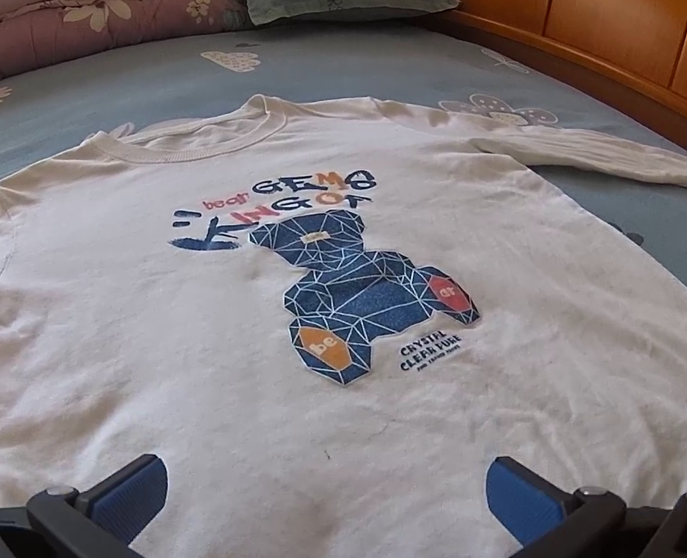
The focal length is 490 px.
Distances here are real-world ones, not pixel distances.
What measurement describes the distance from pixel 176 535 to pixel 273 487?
0.040 metres

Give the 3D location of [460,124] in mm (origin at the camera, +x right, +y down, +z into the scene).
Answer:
(122, -164, 490)

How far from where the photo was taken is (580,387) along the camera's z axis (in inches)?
8.58

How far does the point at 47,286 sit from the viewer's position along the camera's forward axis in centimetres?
23.9

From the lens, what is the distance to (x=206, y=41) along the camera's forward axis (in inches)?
29.01

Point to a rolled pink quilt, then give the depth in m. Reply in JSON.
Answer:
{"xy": [3, 26], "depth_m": 0.604}

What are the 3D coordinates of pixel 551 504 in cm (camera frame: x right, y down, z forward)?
(4.9, 5.1, 9.8)

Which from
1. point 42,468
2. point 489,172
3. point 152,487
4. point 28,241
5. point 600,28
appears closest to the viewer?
point 152,487

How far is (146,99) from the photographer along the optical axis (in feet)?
1.581

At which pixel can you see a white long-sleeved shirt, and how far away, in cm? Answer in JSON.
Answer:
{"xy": [214, 321], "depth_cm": 23.0}

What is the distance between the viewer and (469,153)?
1.304 ft

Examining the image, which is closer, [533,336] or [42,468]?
[42,468]

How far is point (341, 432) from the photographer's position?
0.614 feet

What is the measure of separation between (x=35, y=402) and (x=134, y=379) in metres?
0.048

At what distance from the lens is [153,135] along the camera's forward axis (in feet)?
1.297

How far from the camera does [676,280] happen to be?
297 mm

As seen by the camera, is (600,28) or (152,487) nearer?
(152,487)

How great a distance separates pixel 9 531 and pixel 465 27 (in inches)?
41.82

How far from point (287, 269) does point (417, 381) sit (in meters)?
0.096
